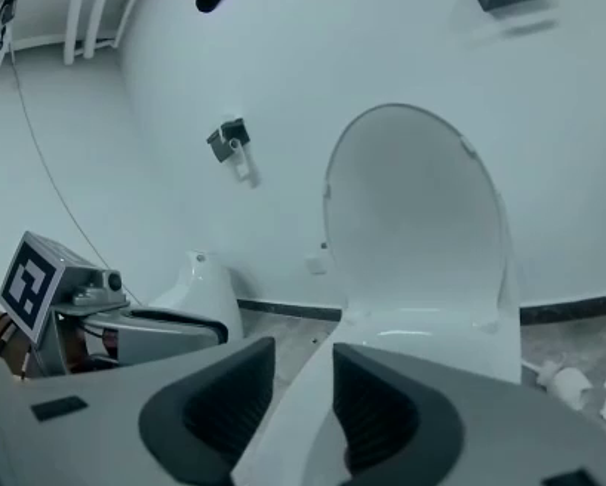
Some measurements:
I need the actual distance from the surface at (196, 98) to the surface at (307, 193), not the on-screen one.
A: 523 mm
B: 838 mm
B: 838 mm
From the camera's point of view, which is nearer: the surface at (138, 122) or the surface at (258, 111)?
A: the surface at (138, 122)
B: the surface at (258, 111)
B: the surface at (258, 111)
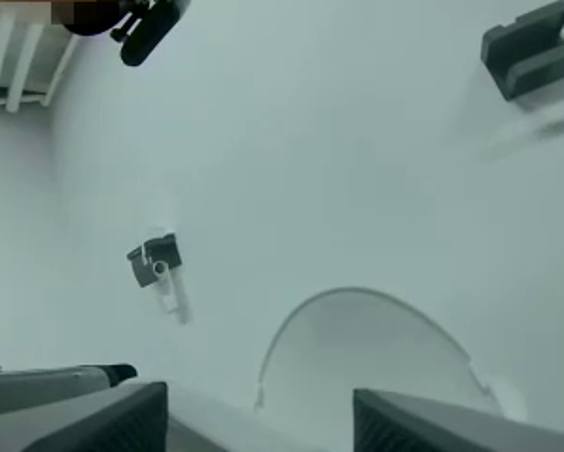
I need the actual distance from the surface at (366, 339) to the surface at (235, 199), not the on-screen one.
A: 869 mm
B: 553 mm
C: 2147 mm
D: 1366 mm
B: 553 mm
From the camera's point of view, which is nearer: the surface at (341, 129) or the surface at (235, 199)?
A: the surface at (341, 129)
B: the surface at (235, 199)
A: the surface at (341, 129)
